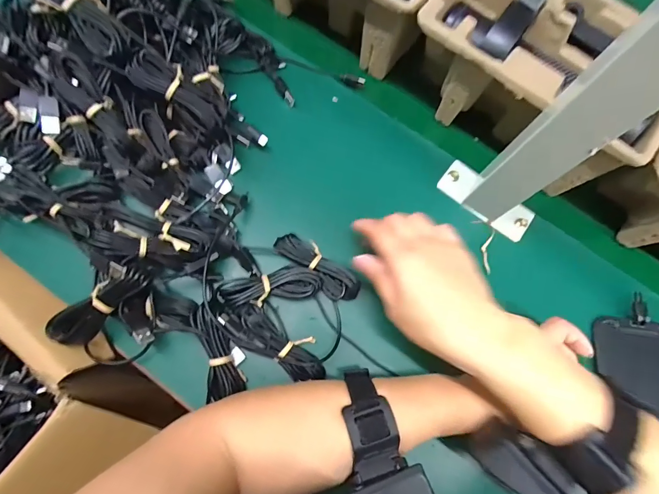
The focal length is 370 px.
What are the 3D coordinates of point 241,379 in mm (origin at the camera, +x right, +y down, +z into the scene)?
(-74, 112, 310)

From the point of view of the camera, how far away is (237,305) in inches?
12.87

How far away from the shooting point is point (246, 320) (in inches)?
12.26

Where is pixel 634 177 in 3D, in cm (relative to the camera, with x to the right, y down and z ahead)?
(28.4, -6.4, 34.0)

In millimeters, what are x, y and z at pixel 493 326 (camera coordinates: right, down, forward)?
(104, 51, 233)

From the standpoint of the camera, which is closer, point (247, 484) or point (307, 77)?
point (247, 484)

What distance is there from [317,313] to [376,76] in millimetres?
278

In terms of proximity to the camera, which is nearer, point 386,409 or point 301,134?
point 386,409

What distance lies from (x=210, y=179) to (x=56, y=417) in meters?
0.228

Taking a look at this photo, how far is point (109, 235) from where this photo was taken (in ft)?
0.976

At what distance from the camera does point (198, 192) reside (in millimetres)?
352

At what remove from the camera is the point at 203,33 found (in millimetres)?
354

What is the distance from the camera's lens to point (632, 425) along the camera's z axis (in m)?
0.202

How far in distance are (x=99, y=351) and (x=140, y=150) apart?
7.03 inches

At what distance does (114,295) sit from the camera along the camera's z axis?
0.946ft

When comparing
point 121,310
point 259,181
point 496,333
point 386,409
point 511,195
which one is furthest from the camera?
point 259,181

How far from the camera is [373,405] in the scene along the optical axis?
26.9 centimetres

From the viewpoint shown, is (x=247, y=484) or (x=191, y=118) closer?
(x=247, y=484)

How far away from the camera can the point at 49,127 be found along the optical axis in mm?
323

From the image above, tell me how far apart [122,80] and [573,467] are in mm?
447

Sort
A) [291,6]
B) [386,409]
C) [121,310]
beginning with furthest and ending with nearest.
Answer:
[291,6]
[121,310]
[386,409]

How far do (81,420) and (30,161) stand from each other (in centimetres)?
23.1

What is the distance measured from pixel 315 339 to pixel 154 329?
13.7 centimetres
